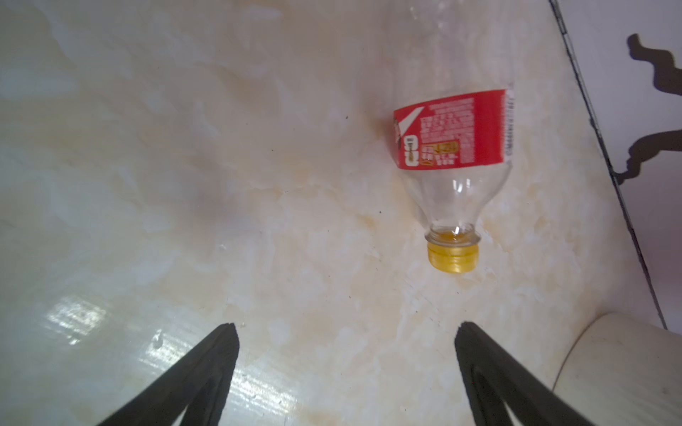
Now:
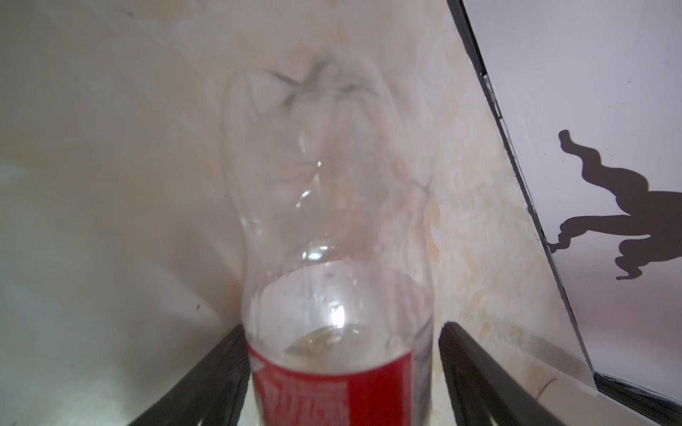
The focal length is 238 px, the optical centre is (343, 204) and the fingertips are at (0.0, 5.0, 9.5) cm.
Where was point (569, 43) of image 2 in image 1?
out of view
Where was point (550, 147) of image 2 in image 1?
[618, 57]
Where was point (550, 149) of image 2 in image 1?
[618, 60]
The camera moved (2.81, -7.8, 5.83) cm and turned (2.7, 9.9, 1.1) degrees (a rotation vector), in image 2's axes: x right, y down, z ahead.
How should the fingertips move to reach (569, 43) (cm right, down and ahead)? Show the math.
In image 1: out of view, so can't triangulate
Estimated depth ~ 16.3 cm
Right of the camera ~ 15.6 cm
Down from the camera ~ -10.3 cm
From the fingertips = (right, down, depth) - fingertips = (15.6, -10.3, 16.3) - (0.0, 5.0, 9.5) = (15.6, -15.3, 6.8) cm
Would the fingertips close on that exact spot? no
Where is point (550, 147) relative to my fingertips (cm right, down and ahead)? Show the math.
In image 1: (618, 57)
Lens distortion: small, but non-square pixels can throw off triangulation
Estimated depth ~ 22.3 cm
Right of the camera ~ 19.5 cm
Down from the camera ~ -5.0 cm
From the fingertips = (right, down, depth) - fingertips = (19.5, -5.0, 22.3) - (0.0, 5.0, 9.5) = (19.5, -10.0, 12.8) cm
Would the fingertips close on that exact spot? no
